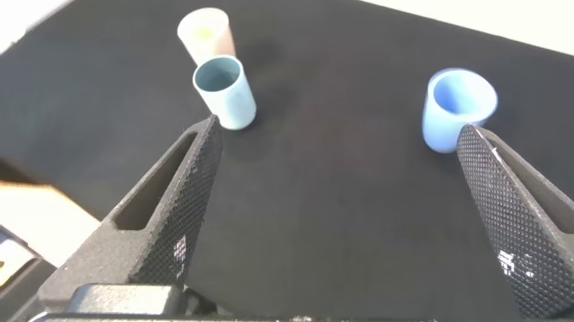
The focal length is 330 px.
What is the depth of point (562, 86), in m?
0.520
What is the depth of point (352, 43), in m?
0.600
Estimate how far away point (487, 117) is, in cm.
38.1
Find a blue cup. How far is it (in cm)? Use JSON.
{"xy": [460, 106], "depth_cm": 45.5}
